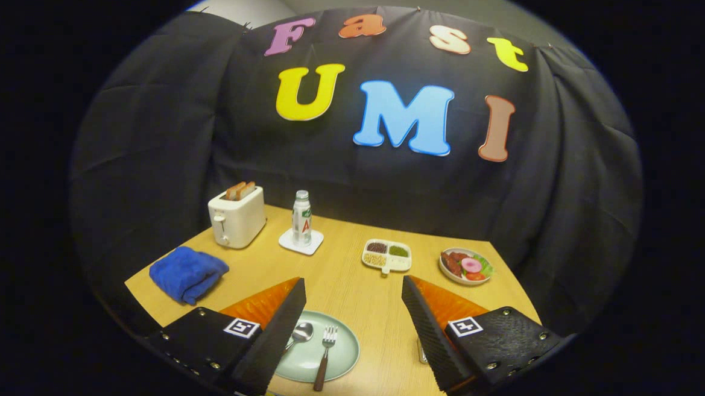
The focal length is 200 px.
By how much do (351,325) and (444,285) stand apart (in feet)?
0.99

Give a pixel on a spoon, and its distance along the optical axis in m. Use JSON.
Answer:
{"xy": [300, 333], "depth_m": 0.279}

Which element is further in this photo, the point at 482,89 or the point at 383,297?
the point at 482,89

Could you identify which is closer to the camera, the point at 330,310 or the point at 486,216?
the point at 330,310

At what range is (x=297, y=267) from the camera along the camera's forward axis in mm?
512

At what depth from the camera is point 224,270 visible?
39.4cm

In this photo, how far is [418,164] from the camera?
0.69 metres

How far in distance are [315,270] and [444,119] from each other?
0.71 meters

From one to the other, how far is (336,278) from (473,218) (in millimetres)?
610

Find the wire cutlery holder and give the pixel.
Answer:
(422,352)

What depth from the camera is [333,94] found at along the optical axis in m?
0.66

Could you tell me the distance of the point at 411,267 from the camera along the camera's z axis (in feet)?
1.84

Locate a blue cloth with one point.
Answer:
(187, 272)

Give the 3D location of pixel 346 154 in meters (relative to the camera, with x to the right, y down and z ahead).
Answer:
(-0.024, -0.192, 0.745)

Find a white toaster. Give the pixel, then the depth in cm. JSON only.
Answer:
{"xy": [236, 217], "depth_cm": 50.9}

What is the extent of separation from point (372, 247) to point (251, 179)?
0.70 meters

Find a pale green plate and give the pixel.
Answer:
(341,352)

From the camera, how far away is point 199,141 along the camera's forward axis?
2.632 ft

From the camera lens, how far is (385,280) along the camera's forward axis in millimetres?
491

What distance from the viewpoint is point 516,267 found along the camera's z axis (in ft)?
2.17

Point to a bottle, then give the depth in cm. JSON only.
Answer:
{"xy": [302, 218], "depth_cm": 58.6}

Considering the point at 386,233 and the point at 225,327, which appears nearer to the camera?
the point at 225,327

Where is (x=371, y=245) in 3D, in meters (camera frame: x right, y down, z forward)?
(0.066, 0.188, 0.662)
